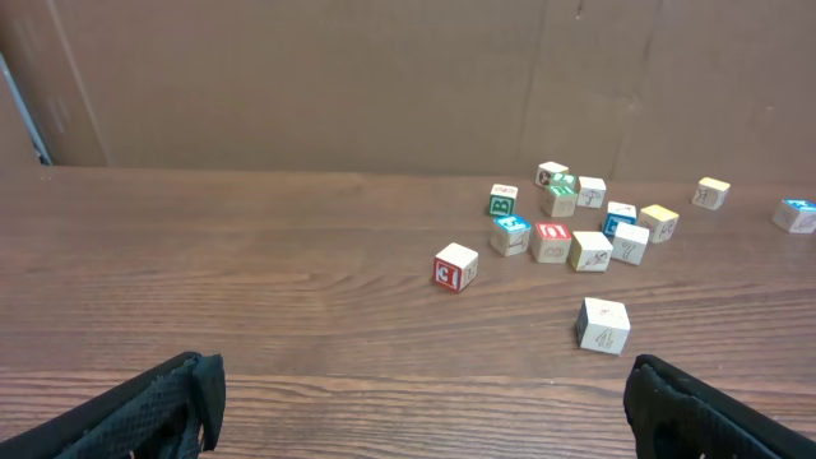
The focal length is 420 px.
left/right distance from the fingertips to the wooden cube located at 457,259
Right: 4.3 cm

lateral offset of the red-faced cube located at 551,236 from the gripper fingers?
Right: 14.4 cm

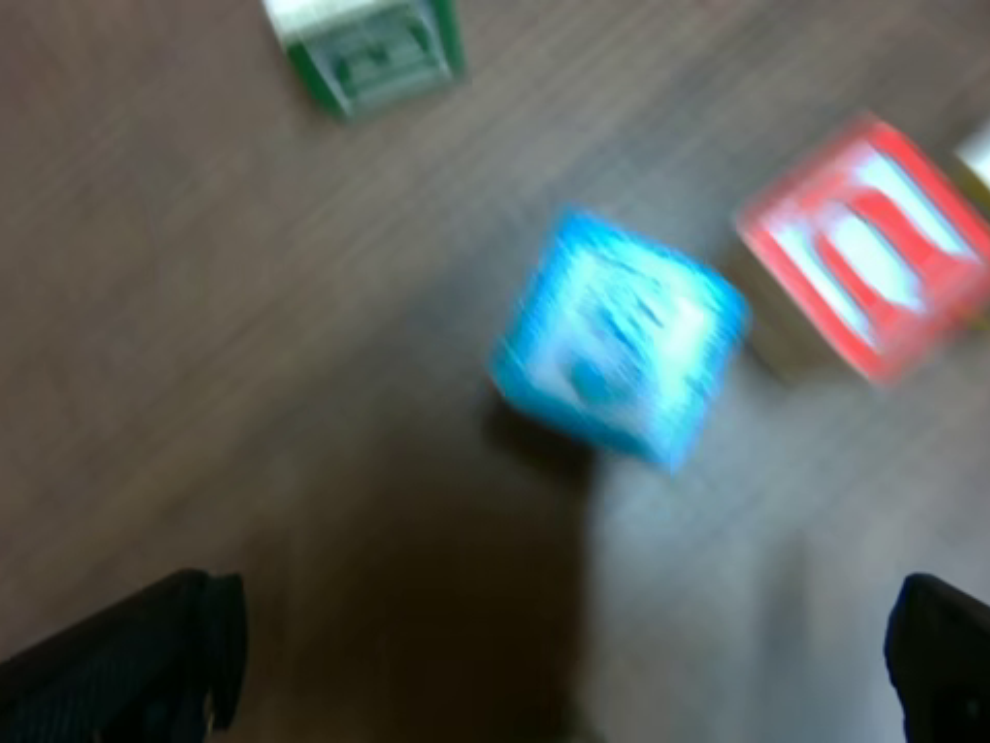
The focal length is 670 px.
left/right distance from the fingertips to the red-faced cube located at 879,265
Right: 5.2 cm

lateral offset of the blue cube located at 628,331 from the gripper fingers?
Right: 1.4 cm

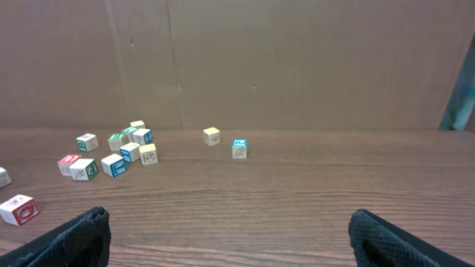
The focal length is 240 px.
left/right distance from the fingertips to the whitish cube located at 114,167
Left: 23.1 cm

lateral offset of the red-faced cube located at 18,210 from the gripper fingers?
Left: 31.1 cm

